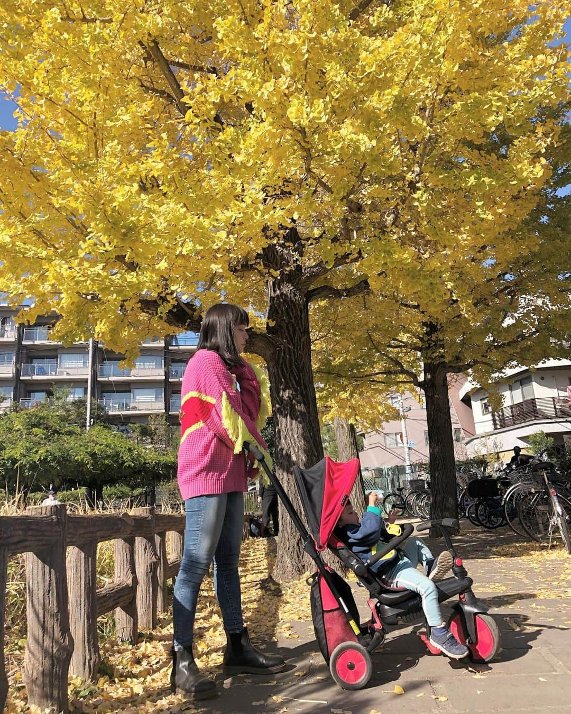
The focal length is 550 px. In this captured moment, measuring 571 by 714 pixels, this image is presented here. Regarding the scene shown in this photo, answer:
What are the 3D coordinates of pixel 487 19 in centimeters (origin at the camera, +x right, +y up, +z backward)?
(195, 324, -526)

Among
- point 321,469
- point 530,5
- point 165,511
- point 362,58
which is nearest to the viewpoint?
point 321,469

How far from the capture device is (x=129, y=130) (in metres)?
5.36

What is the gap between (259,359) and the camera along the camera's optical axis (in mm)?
9195

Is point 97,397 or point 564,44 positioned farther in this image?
point 97,397

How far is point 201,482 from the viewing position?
9.48 feet

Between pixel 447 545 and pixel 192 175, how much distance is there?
366 centimetres

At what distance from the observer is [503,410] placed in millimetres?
35906

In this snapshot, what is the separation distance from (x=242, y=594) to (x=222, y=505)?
3258 mm

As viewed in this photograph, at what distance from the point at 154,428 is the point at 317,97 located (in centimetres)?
3532

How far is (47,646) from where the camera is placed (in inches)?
99.0

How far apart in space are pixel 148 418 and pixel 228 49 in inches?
1663

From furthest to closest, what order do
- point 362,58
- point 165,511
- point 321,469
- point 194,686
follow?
point 165,511 > point 362,58 > point 321,469 > point 194,686

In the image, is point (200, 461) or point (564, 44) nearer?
point (200, 461)

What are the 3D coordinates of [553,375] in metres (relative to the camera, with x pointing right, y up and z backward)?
(16.11, -1.13, -32.81)

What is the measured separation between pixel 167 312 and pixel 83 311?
3.91 ft

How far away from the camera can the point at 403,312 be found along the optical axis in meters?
10.1

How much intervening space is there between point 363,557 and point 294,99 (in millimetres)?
3306

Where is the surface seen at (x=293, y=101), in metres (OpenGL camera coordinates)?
(0.06, 1.93, -4.12)

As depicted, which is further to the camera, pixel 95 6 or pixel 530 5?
pixel 530 5

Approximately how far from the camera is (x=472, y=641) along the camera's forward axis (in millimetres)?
2943

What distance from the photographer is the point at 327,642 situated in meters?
2.88

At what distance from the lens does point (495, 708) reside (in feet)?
7.88
